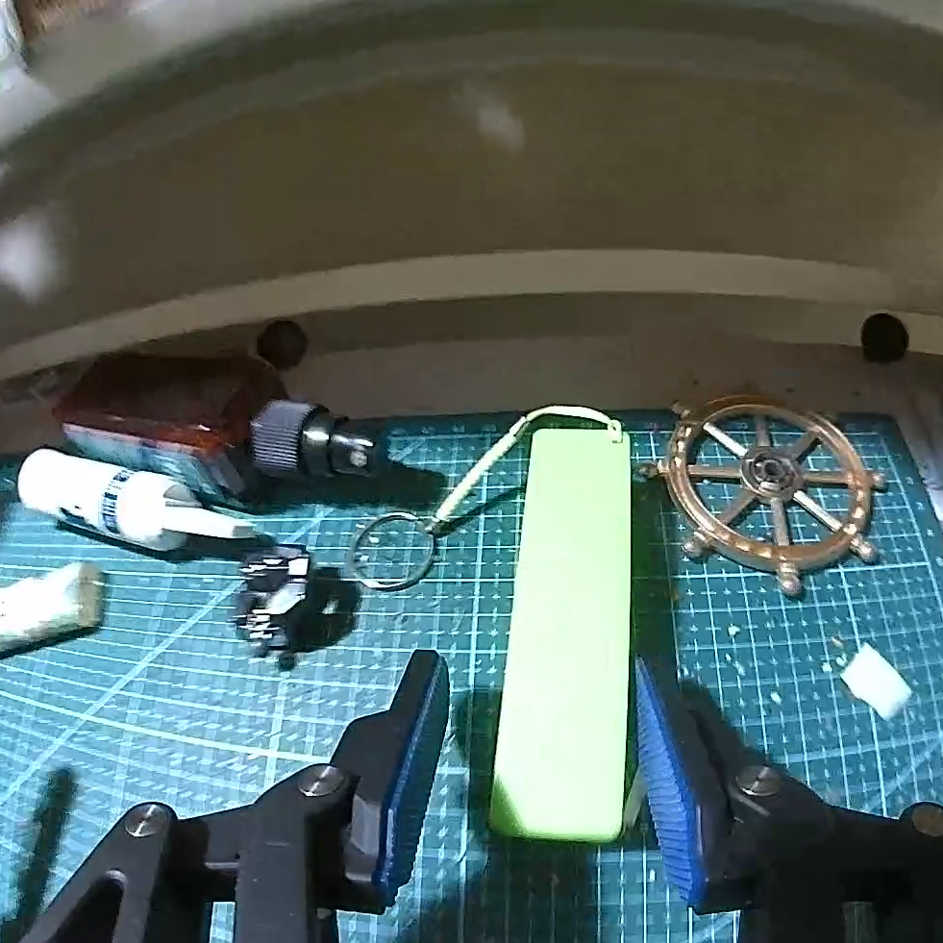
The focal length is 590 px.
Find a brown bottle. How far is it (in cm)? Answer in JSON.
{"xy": [166, 410], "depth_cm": 15.3}
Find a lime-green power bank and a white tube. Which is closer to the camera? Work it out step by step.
Lime-green power bank: pixel (570, 593), depth ≈ 12.0 cm
White tube: pixel (109, 502), depth ≈ 14.9 cm
Compare the depths: 12.0 < 14.9
Closer to the camera: lime-green power bank
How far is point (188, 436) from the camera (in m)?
0.15
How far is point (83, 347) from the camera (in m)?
0.20
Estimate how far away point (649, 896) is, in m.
0.11
